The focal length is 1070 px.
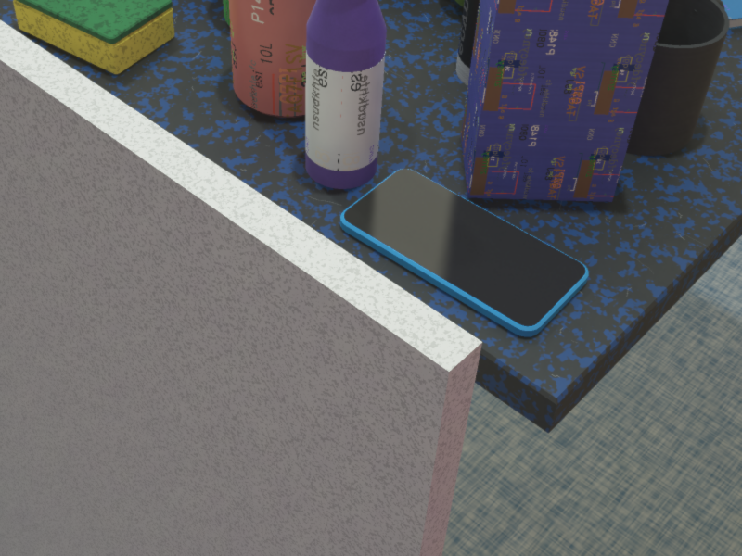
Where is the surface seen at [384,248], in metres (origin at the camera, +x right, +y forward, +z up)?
(0.008, 0.640, 0.017)

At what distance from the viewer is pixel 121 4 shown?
76.5 cm

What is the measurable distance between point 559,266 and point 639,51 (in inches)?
5.15

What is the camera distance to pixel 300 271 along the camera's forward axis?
0.428 metres

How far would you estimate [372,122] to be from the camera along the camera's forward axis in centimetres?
65.9

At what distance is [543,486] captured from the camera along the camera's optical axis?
1.637 meters

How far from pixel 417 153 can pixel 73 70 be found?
268 millimetres

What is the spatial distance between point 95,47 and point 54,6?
0.146 ft

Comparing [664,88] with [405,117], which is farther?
[405,117]

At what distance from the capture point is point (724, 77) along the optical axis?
2.607ft

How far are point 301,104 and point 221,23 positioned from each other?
0.135 m

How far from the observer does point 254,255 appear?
0.446m

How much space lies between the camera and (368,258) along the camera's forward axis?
2.112 ft

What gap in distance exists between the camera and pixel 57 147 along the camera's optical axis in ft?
1.715

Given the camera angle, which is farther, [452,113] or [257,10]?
[452,113]

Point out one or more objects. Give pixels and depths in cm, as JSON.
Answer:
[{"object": "phone", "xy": [466, 251], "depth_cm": 64.0}]

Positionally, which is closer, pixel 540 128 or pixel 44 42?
pixel 540 128

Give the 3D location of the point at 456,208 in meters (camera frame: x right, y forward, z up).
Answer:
(0.053, 0.666, 0.043)
